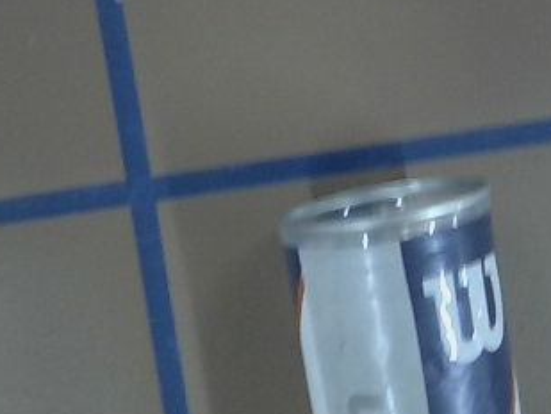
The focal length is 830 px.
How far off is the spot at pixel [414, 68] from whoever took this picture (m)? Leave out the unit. 0.325
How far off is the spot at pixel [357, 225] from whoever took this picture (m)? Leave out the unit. 0.261
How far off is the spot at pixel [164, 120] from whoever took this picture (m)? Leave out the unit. 0.319
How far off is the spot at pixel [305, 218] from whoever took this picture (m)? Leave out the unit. 0.324
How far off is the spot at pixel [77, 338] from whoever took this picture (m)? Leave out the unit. 0.324
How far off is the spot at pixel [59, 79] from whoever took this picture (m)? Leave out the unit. 0.314
